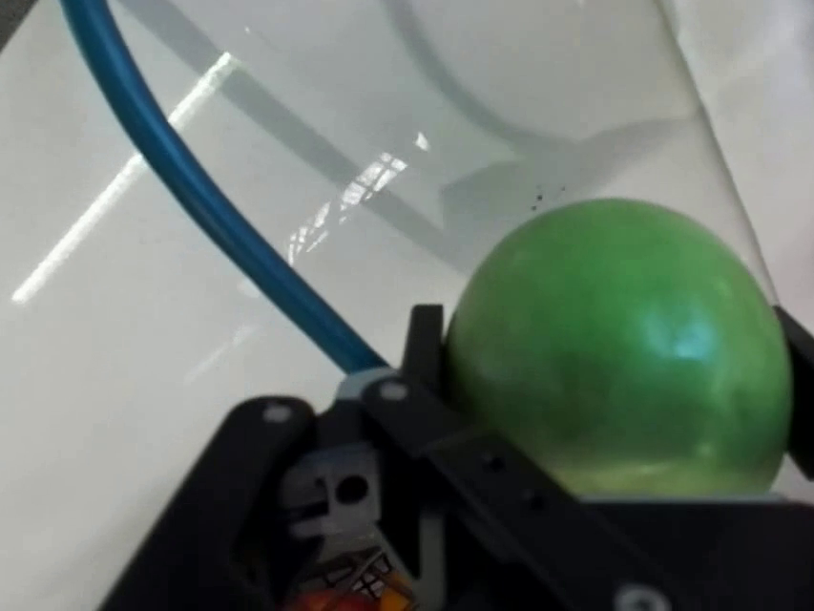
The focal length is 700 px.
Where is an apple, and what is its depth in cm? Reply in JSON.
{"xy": [620, 349], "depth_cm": 12.1}
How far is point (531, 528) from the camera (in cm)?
8.1
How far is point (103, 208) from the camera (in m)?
0.192
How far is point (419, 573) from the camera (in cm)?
10.8
